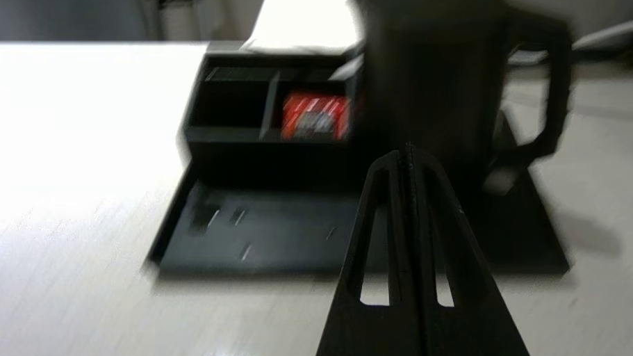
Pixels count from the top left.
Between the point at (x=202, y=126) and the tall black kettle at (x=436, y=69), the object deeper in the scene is the point at (x=202, y=126).
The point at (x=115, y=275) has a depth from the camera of 39.4 cm.
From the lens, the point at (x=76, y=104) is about 59.0 cm away.
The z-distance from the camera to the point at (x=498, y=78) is 34.6 cm.
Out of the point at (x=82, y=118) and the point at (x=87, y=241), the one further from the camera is the point at (x=82, y=118).
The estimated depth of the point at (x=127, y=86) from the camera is 61.7 cm.
